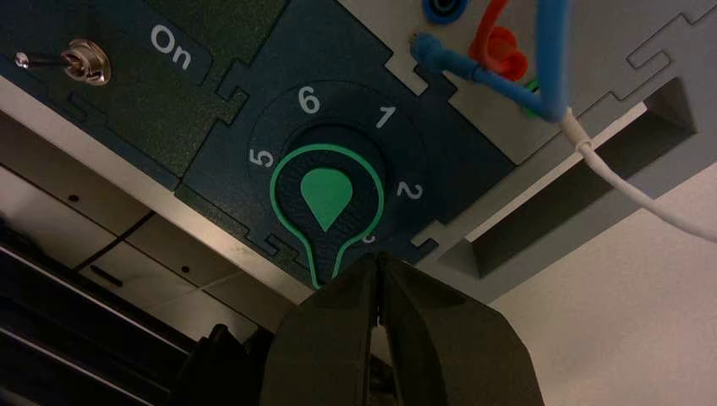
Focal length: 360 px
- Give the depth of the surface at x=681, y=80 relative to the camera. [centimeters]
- 11.4 cm
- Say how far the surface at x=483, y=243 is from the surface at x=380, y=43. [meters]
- 0.106 m
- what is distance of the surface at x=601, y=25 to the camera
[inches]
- 4.3 in
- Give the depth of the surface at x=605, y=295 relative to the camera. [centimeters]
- 26.6 cm
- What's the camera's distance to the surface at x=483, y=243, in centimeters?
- 17.5 cm
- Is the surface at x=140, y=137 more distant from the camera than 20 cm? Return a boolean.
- false
